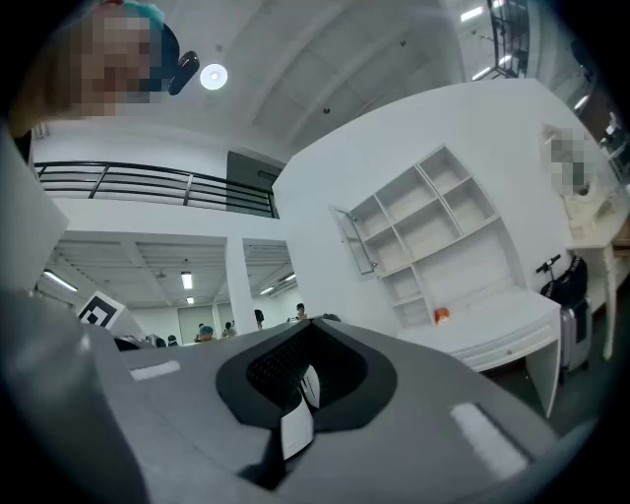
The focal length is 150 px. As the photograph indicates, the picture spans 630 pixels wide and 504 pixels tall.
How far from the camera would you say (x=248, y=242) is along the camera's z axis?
2.09 metres

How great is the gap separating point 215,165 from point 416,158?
336.0 cm

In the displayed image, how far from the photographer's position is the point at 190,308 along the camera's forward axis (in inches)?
187.62

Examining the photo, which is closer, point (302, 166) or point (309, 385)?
point (309, 385)

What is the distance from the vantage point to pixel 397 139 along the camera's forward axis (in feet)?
3.77

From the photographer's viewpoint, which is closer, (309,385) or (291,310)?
(309,385)

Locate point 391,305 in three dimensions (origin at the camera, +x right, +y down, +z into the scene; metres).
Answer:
(0.582, 0.427, 1.022)

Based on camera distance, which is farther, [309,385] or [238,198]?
[238,198]

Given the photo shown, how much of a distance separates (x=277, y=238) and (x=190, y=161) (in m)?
2.33

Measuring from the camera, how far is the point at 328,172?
5.820 ft

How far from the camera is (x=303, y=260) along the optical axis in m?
2.09

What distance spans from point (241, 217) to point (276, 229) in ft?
1.93

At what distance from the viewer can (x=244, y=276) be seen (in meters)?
1.73

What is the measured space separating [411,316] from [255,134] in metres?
4.90

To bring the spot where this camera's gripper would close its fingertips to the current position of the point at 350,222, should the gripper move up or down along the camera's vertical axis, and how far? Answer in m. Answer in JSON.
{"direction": "up", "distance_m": 0.274}

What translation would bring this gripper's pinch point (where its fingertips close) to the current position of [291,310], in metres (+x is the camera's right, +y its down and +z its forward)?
(-0.869, 2.307, 5.377)

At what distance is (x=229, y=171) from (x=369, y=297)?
442.0 centimetres

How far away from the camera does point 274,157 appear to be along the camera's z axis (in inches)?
133.28

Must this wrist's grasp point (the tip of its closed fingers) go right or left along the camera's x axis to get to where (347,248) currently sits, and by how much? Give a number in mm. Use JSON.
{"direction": "right", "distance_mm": 235}

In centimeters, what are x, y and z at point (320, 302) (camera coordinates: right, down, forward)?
(7.4, 67.8, 183.5)

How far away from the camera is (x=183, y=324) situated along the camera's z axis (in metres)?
4.36

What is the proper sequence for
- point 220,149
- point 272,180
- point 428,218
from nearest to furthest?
point 428,218 → point 220,149 → point 272,180

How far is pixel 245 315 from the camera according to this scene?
152.9cm

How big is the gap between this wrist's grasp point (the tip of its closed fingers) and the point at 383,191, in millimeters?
1273

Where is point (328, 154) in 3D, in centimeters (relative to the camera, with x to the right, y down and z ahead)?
(18.2, -127.1, 178.5)

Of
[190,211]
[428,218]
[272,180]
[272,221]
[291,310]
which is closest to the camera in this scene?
[428,218]

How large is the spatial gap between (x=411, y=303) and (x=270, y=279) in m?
4.38
